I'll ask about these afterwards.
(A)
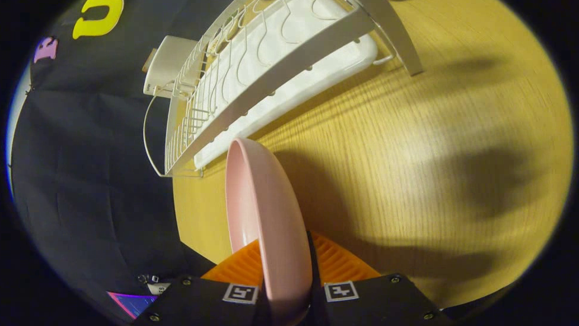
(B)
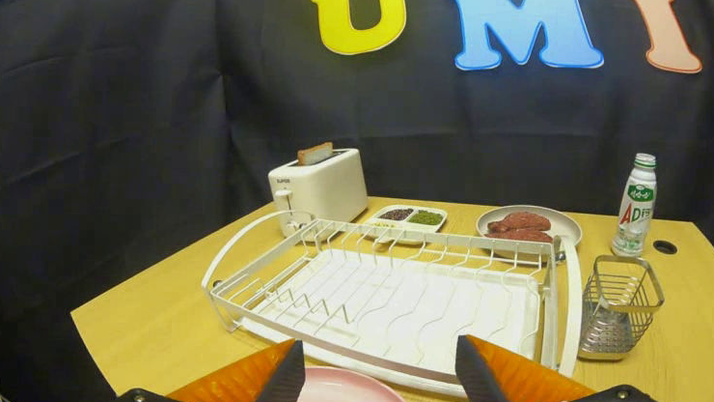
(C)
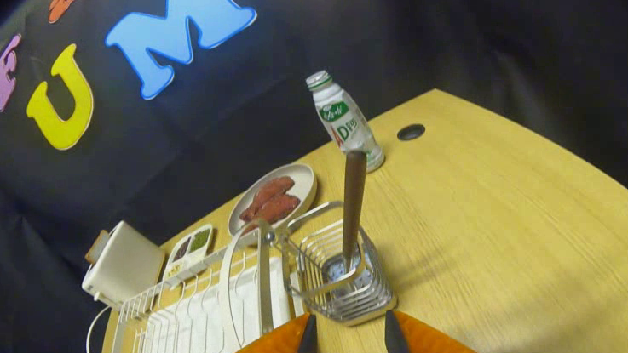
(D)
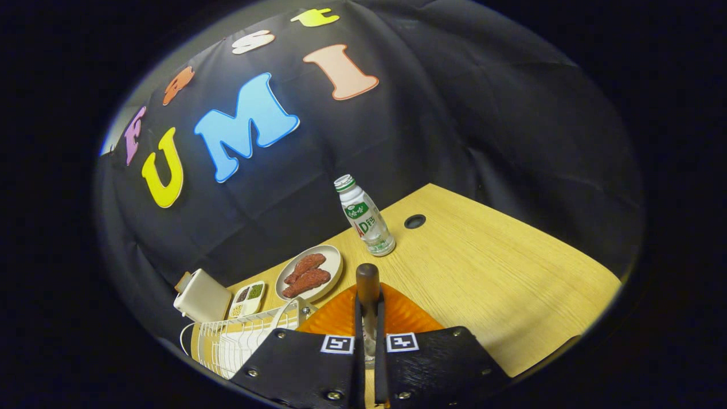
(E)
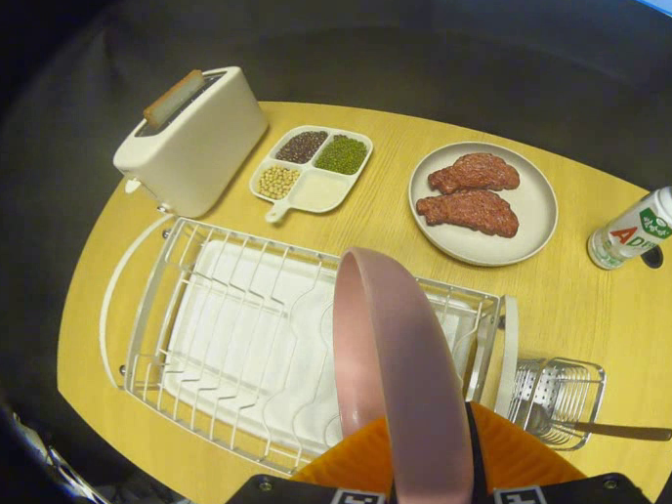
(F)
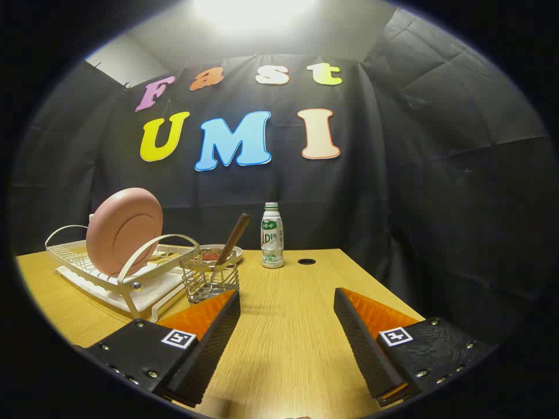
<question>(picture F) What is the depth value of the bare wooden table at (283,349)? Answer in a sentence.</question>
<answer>Along the camera's viewing axis, the bare wooden table at (283,349) is 0.158 m out.</answer>
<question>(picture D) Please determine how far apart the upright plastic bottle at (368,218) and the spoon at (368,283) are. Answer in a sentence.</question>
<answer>The upright plastic bottle at (368,218) and the spoon at (368,283) sit about 0.242 m from each other.</answer>
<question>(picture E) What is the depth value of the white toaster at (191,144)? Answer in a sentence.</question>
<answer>The depth of the white toaster at (191,144) is 0.379 m.</answer>
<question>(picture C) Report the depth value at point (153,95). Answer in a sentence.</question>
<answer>The depth of point (153,95) is 0.593 m.</answer>
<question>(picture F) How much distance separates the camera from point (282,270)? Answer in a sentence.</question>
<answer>The distance between the lens and point (282,270) is 0.455 m.</answer>
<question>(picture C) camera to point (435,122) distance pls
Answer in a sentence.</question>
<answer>Point (435,122) lies at roughly 0.489 m from the camera.</answer>
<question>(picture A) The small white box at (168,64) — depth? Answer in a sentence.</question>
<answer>The small white box at (168,64) sits 0.376 m from the camera.</answer>
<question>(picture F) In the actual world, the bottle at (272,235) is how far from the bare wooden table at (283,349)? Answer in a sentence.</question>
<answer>The distance of the bottle at (272,235) from the bare wooden table at (283,349) is about 0.340 m.</answer>
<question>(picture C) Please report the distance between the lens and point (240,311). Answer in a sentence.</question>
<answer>Measured from the camera, point (240,311) is 0.334 m away.</answer>
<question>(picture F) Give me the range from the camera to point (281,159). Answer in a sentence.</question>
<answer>Looking through the camera, point (281,159) is about 0.759 m away.</answer>
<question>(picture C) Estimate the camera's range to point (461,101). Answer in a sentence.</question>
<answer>Point (461,101) is at a depth of 0.515 m.</answer>
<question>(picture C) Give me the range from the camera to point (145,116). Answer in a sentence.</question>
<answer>In camera coordinates, point (145,116) has a depth of 0.613 m.</answer>
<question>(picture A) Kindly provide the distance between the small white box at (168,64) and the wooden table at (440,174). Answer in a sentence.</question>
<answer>The segment joining the small white box at (168,64) and the wooden table at (440,174) has a length of 0.588 m.</answer>
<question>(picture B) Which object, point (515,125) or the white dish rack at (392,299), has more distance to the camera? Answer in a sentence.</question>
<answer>In terms of distance to the camera, between point (515,125) and the white dish rack at (392,299) the larger belongs to point (515,125).</answer>
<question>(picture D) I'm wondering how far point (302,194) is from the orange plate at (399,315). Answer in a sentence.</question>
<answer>Between the orange plate at (399,315) and point (302,194), the distance is 0.534 m.</answer>
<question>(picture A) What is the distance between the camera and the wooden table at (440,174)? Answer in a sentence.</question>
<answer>Along the camera's viewing axis, the wooden table at (440,174) is 0.090 m out.</answer>
